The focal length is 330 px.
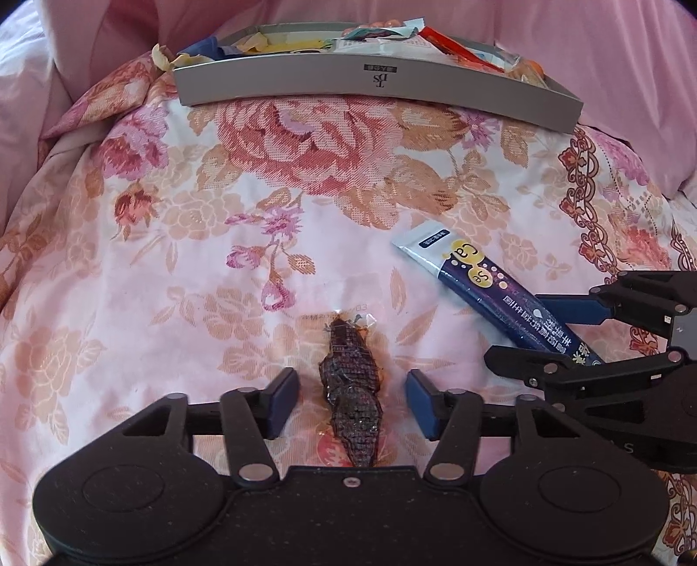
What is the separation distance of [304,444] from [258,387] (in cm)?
3.7

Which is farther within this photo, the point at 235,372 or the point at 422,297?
the point at 422,297

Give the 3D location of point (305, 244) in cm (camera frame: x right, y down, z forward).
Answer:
(-3.0, -3.6, 20.8)

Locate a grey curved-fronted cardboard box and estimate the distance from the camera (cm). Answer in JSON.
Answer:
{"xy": [375, 81], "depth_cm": 19.9}

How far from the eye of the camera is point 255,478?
0.187 ft

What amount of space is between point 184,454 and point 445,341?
14.3 centimetres

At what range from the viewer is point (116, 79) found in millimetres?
207

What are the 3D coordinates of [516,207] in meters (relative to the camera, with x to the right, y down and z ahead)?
(0.139, -0.078, 0.243)

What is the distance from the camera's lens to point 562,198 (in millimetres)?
245

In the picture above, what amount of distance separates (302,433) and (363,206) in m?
0.16

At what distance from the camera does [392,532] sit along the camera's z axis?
0.04 m

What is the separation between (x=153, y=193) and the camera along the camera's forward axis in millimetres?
225

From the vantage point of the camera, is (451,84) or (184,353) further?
(451,84)

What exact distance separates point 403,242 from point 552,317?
0.347ft

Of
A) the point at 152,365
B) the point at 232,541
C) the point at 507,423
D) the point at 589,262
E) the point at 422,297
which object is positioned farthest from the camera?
the point at 589,262

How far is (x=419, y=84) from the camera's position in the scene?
0.20 metres

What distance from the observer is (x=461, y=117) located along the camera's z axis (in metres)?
0.22

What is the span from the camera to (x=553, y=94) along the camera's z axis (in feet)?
0.61
